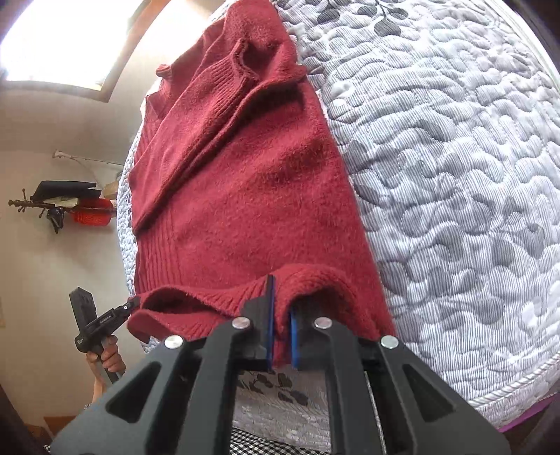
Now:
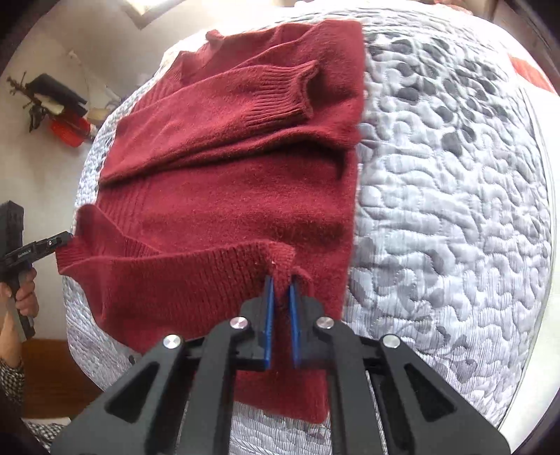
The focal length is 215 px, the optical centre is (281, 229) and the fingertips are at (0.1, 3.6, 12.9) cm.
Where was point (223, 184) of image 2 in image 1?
[222, 169]
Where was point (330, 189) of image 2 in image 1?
[299, 120]
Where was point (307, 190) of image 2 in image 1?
[282, 132]
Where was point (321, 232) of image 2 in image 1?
[305, 156]
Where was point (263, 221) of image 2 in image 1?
[260, 177]
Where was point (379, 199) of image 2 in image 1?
[345, 105]
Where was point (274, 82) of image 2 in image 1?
[222, 73]
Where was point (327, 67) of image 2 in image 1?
[251, 37]
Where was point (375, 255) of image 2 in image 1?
[366, 152]
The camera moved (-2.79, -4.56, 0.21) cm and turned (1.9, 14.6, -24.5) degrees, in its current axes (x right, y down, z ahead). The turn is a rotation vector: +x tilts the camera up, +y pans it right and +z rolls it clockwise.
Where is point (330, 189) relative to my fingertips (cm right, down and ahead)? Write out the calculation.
Match in image 1: (299, 120)
Lens distortion: too large to triangulate
Depth by eye ~ 16.0 cm
Right of the camera ~ 3.8 cm
Down from the camera ~ -3.1 cm
From the fingertips = (right, down, depth) - fingertips = (3.8, -3.1, 16.0) - (0.1, 3.6, 12.9) = (3.7, -6.7, 3.1) cm
Between the fingers? no
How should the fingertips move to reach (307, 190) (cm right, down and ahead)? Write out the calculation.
Match in image 1: (282, 132)
Lens distortion: too large to triangulate
Depth by eye ~ 16.7 cm
Right of the camera = (x - centre x) * depth / focal length = (307 - 281) * 16.7 / 215 = 2.0 cm
Down from the camera = (y - centre y) * depth / focal length = (190 - 229) * 16.7 / 215 = -3.0 cm
From the fingertips = (right, down, depth) - fingertips = (2.0, -3.0, 16.7) - (0.1, 3.6, 12.9) = (1.9, -6.6, 3.8) cm
Between the fingers? no
